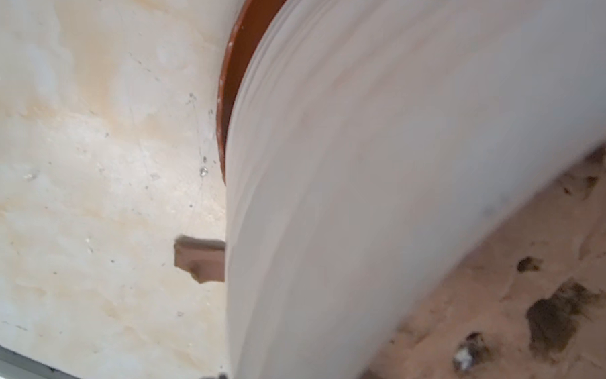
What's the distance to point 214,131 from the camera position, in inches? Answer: Approx. 8.6 inches.
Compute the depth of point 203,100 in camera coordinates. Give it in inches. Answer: Approx. 8.2 inches.
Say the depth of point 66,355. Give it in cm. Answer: Approx. 27.5 centimetres.
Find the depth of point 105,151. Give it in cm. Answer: Approx. 21.2 centimetres.
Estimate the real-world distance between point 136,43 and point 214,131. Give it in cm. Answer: Approx. 5.5 centimetres.
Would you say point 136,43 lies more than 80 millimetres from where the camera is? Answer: Yes.
